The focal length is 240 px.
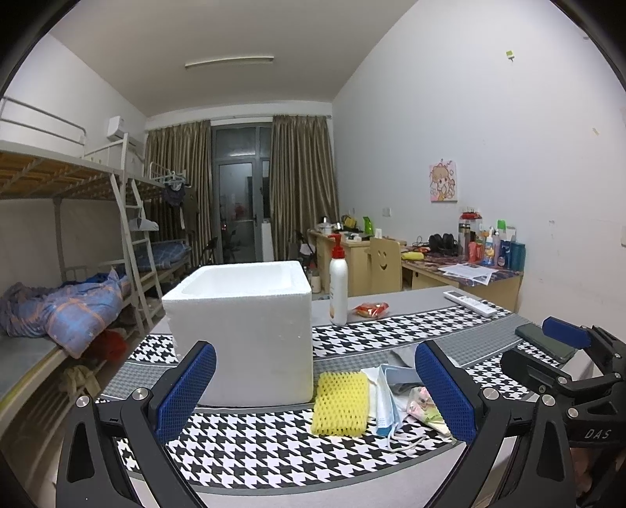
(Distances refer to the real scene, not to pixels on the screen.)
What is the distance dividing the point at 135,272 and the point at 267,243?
8.672 ft

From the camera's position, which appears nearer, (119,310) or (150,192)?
(119,310)

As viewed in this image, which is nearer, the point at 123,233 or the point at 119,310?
the point at 119,310

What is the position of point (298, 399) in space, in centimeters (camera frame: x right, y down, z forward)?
(-2.2, 16.7, 28.5)

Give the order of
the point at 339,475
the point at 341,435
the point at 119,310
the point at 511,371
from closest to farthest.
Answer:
the point at 511,371 → the point at 339,475 → the point at 341,435 → the point at 119,310

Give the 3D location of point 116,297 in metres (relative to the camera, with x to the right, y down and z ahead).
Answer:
(-1.276, 0.161, 1.156)

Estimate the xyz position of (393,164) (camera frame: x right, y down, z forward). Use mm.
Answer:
(784, -1084, 2171)

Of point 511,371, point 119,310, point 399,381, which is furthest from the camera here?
point 119,310

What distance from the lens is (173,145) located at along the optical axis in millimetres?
3160

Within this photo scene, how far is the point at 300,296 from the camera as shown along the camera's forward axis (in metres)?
0.252

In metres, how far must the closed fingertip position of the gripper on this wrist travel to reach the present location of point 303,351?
0.149

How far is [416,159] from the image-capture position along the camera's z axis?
5.858 ft

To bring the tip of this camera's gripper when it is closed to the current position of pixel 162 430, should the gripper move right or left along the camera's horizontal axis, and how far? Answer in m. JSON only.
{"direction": "left", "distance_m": 0.050}

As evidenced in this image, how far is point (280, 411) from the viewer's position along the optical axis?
276 mm

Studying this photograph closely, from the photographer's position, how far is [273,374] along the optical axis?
0.270m

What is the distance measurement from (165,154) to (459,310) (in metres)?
4.450

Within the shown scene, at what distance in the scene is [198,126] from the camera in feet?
10.439

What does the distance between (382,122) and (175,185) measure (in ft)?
8.510

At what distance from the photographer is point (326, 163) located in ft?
12.517

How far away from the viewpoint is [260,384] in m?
0.271

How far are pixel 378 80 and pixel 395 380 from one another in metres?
2.964

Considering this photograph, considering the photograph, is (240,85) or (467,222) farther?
(240,85)

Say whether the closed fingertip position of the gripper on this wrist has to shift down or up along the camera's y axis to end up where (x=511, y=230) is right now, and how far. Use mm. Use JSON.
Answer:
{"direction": "up", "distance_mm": 267}

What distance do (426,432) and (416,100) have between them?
7.464 feet

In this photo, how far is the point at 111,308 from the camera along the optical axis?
3.472 feet

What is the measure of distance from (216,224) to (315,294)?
6.907ft

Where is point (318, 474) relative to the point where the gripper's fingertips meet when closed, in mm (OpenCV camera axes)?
(3, 170, 49)
